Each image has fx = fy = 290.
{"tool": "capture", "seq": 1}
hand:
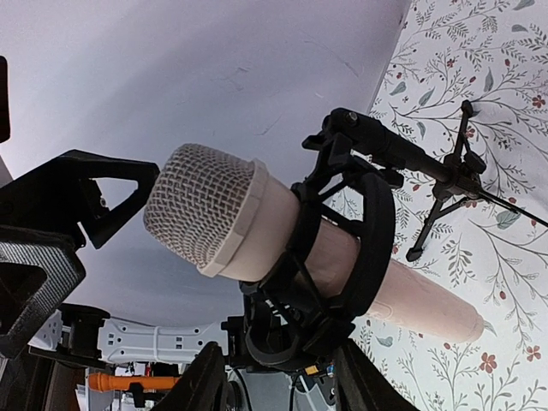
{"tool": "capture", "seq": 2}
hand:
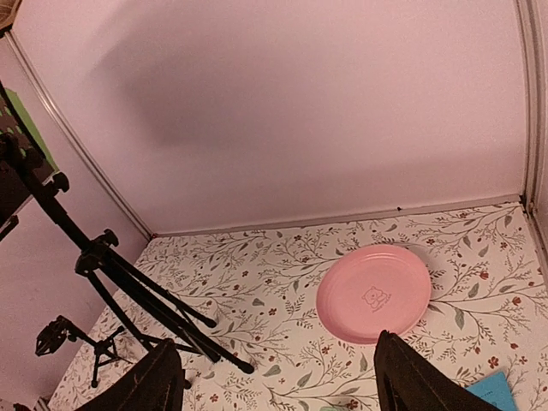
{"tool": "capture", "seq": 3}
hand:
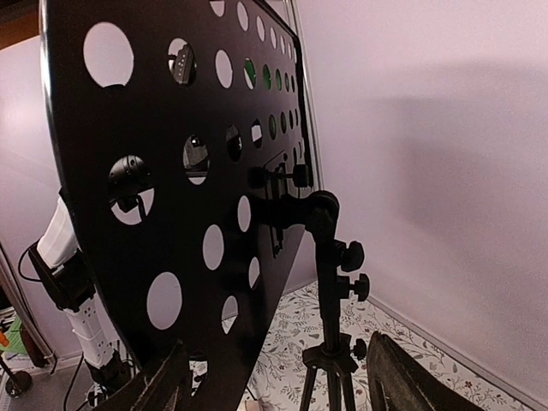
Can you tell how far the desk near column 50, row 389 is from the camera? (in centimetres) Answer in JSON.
{"value_cm": 55.9}
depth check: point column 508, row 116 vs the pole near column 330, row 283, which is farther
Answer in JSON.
{"value": "point column 508, row 116"}
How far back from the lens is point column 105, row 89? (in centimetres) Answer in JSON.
{"value_cm": 7.3}
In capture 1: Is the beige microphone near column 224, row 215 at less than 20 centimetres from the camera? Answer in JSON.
{"value": true}
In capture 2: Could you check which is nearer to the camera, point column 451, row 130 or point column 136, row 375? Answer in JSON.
{"value": "point column 136, row 375"}
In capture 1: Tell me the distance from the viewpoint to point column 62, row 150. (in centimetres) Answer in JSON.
{"value_cm": 38.6}
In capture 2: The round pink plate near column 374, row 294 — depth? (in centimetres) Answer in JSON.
{"value_cm": 46.1}
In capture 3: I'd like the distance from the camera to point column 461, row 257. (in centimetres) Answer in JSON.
{"value_cm": 52.4}
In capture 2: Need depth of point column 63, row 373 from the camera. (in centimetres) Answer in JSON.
{"value_cm": 66.5}
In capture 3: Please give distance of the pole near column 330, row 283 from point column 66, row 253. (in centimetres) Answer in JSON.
{"value_cm": 40.8}
